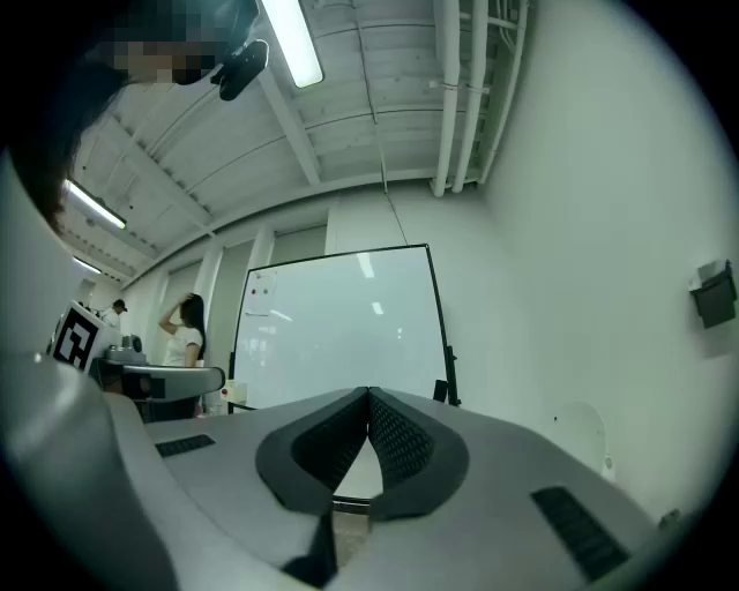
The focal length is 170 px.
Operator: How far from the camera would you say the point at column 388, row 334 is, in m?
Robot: approximately 0.828 metres
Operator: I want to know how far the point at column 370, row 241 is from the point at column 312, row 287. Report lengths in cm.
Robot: approximately 73.1 centimetres
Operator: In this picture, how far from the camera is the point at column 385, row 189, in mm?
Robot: approximately 1647 millimetres
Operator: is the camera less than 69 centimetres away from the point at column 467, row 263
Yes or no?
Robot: no
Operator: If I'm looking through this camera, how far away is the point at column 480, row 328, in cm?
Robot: approximately 109.1 centimetres
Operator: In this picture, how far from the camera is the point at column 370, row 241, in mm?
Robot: approximately 1468 millimetres
